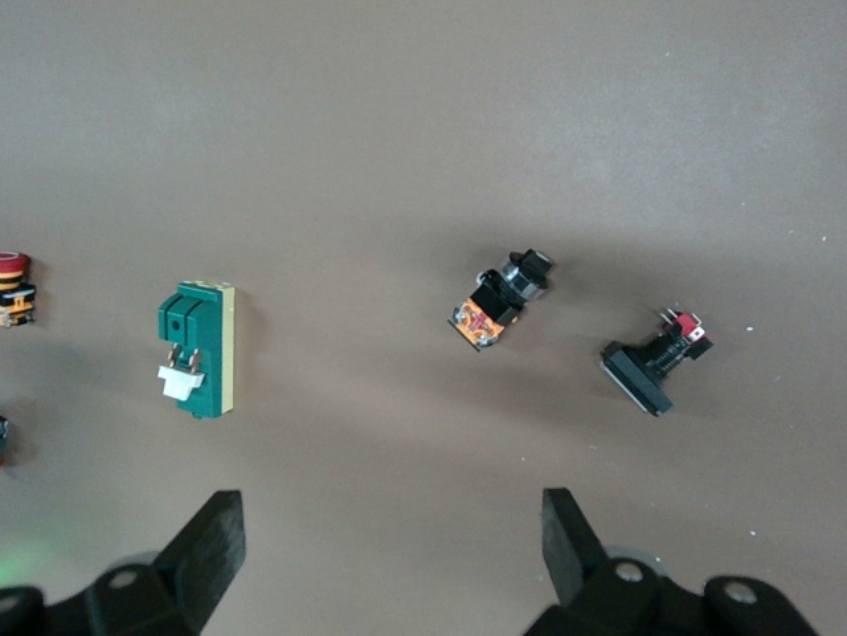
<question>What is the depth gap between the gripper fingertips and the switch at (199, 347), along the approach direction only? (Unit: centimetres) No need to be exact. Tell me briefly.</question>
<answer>Approx. 28 cm.</answer>
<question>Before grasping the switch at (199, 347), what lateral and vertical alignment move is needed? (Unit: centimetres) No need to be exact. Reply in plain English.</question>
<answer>Needs 18 cm left and 0 cm up to point at the switch at (199, 347).</answer>
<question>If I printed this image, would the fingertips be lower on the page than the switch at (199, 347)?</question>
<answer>Yes.</answer>
